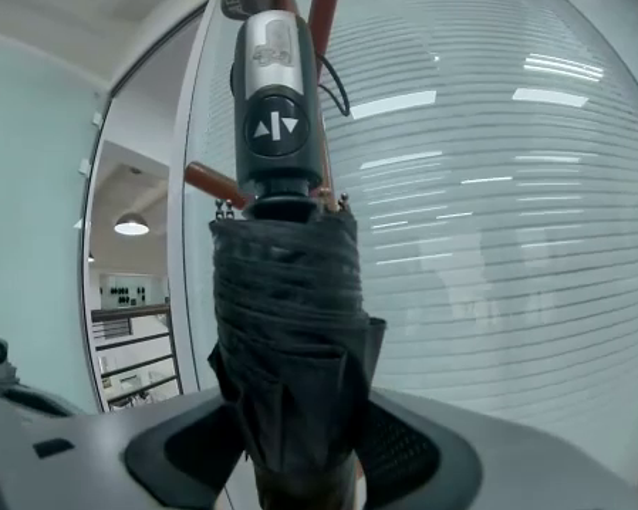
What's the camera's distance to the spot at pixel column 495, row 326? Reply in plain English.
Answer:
The spot at pixel column 495, row 326 lies at roughly 222 mm from the camera.
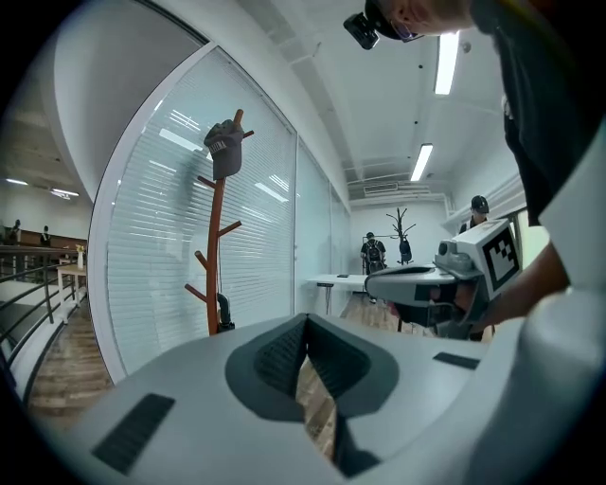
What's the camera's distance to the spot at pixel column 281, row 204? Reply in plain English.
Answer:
The spot at pixel column 281, row 204 lies at roughly 992 mm from the camera.
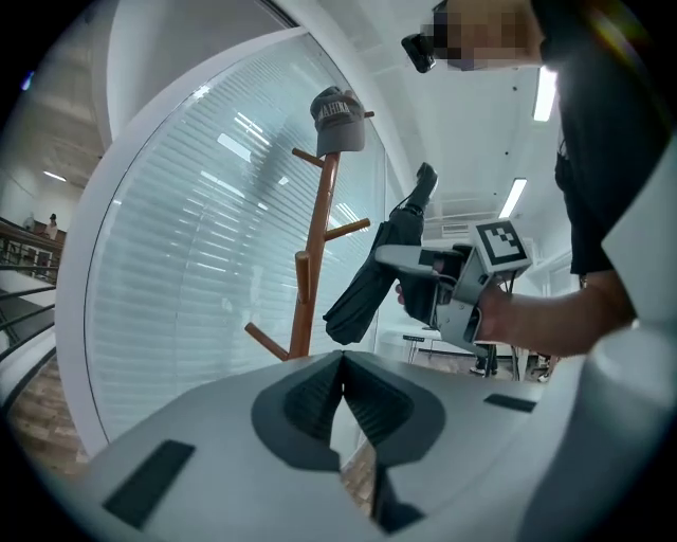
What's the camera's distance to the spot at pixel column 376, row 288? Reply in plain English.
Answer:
The spot at pixel column 376, row 288 lies at roughly 207 mm from the camera.
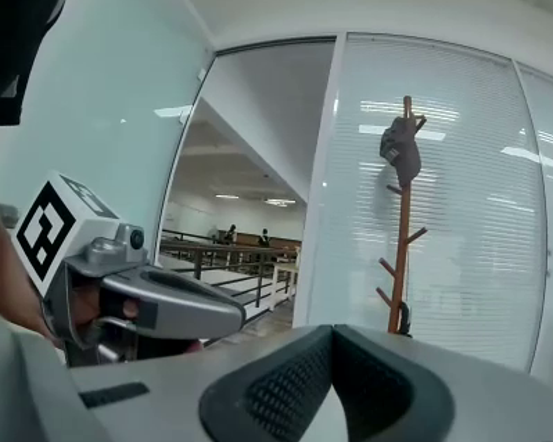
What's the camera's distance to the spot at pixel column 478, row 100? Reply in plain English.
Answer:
The spot at pixel column 478, row 100 lies at roughly 629 mm from the camera.
